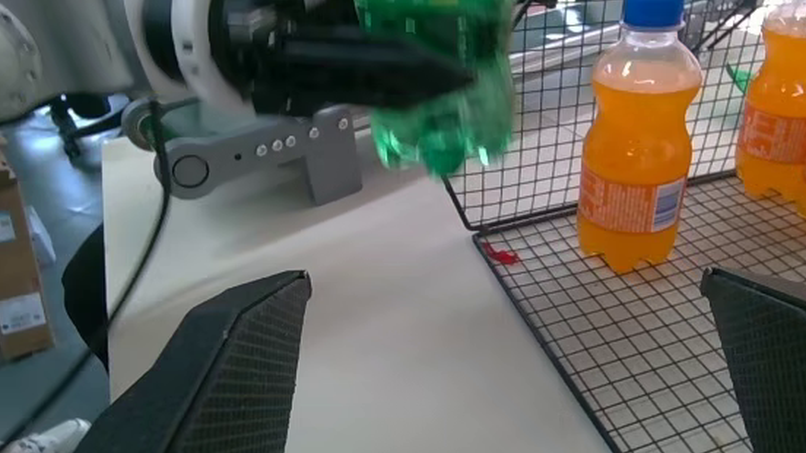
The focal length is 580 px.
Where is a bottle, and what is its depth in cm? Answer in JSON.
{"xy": [647, 78], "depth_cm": 29.2}
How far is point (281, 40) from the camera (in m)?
0.229
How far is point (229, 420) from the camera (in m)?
0.066
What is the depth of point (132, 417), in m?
0.059
